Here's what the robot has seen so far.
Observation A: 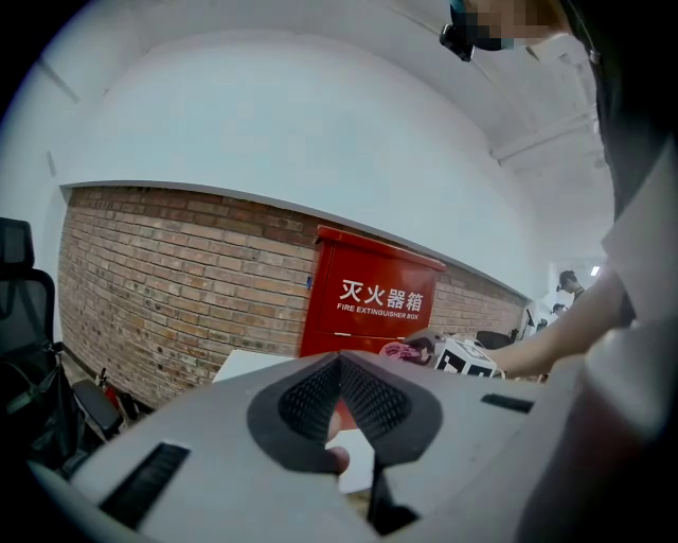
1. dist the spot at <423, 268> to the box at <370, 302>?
Roughly 6.7 inches in a straight line.
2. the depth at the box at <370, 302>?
Looks like 13.8 inches.
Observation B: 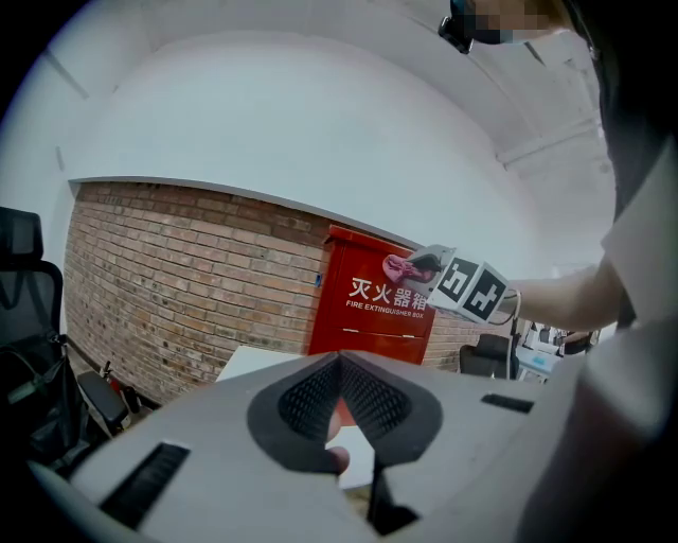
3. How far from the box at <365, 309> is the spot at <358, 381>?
10.9 inches or so.
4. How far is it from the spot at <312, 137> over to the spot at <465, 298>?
roughly 32.9 inches
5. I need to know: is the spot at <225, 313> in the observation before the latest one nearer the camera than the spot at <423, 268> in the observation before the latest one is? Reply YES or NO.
NO.
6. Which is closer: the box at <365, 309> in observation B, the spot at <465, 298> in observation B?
That's the spot at <465, 298> in observation B.
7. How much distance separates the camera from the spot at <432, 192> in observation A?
Roughly 31.0 inches.
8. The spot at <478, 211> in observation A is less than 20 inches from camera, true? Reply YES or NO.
NO.
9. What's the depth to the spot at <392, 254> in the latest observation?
14.2 inches.
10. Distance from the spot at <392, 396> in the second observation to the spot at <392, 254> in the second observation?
Roughly 13.1 inches.
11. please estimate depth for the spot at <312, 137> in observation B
23.8 inches from the camera.
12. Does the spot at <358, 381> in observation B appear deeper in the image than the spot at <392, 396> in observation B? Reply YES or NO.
YES.
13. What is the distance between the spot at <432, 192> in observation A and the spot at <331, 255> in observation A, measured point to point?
roughly 33.1 inches
